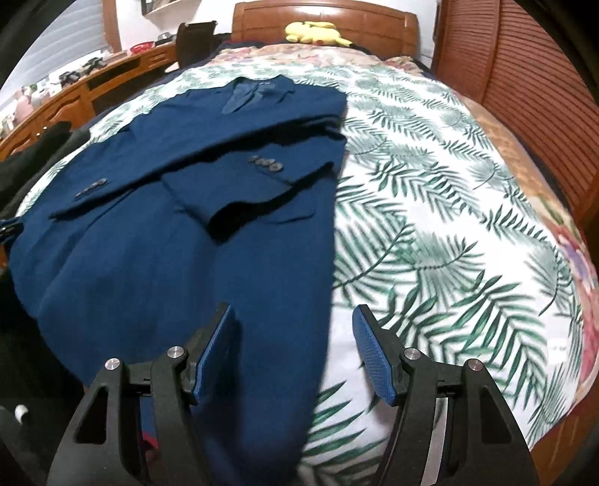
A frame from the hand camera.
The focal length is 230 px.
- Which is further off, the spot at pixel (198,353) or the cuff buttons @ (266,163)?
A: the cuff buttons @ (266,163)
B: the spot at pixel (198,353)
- A: the cuff buttons @ (266,163)
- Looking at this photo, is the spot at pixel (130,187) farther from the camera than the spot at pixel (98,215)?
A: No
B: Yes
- B: Yes
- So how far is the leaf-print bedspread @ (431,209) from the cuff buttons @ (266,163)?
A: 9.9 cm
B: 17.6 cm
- B: 17.6 cm
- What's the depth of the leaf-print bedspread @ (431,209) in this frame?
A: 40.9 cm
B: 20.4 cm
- B: 20.4 cm
